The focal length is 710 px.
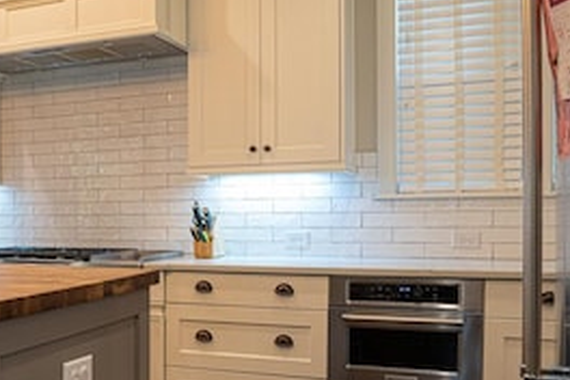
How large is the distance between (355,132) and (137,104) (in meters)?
1.25

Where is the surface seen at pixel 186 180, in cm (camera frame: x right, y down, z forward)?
(-55, -5, 392)

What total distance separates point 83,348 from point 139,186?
2375mm

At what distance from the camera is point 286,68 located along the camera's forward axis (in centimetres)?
347

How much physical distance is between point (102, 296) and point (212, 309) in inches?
63.7

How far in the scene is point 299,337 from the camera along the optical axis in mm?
3232

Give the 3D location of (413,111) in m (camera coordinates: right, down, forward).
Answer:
(0.61, -0.40, 3.69)

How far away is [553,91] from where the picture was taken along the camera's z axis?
1431mm

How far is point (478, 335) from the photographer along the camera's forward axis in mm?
3101

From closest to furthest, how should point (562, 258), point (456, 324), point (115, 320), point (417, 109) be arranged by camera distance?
point (562, 258), point (115, 320), point (456, 324), point (417, 109)

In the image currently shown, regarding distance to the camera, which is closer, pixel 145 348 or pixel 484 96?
pixel 145 348

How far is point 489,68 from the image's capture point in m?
3.59

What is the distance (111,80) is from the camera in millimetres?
4037

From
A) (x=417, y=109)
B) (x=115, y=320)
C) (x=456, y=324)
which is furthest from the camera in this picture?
(x=417, y=109)

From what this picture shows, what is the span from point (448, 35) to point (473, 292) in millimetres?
1284

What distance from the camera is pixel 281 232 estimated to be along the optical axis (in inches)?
149

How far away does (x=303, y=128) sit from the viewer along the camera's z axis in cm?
346

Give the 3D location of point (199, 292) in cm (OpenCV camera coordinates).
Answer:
(-41, 48, 333)

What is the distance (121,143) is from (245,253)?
97 centimetres

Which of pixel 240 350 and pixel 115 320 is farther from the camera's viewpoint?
pixel 240 350

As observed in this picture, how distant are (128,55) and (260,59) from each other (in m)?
0.80

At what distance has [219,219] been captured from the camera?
153 inches
